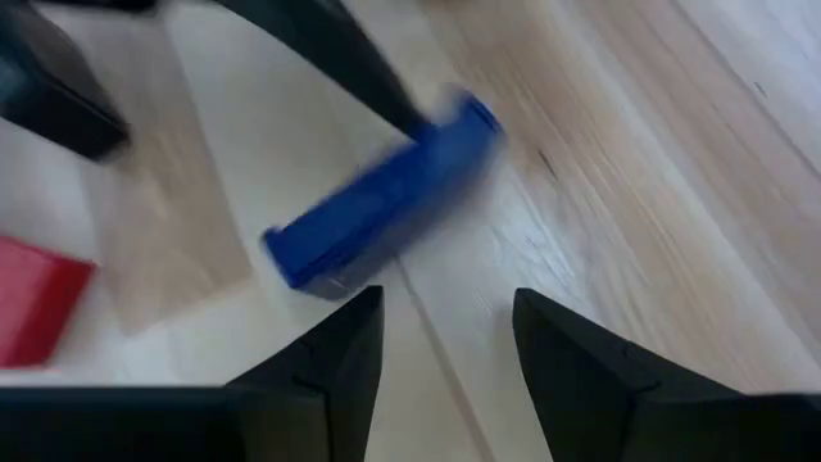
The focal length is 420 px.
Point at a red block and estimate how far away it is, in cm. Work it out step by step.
Pixel: (44, 277)
Opposite edges: (47, 250), (47, 359)
Size in the image = 359 - 250 = 109 px
Physical size: about 3.4 cm
Depth = focal length * physical size / size in the image = 420 * 3.4 / 109 = 13.1 cm
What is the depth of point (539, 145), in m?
0.132
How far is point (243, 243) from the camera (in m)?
0.133
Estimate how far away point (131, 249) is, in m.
0.137
